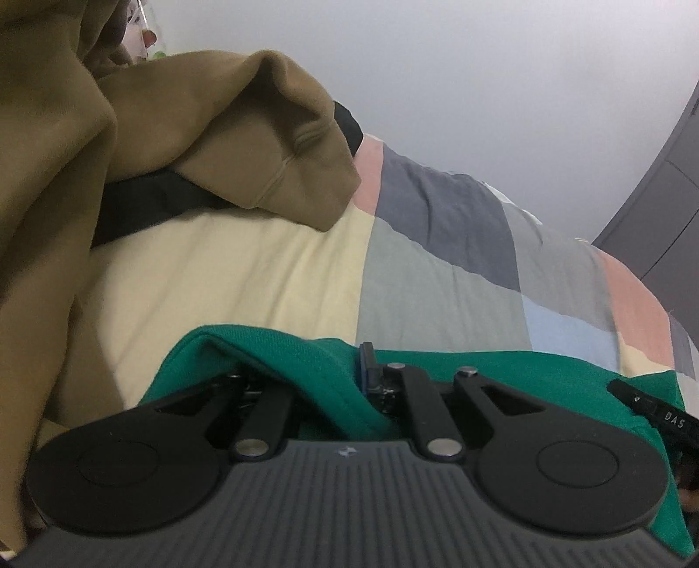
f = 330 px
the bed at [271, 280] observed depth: 20.1cm
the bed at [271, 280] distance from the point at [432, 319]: 11.1cm
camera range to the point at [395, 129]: 117.3cm
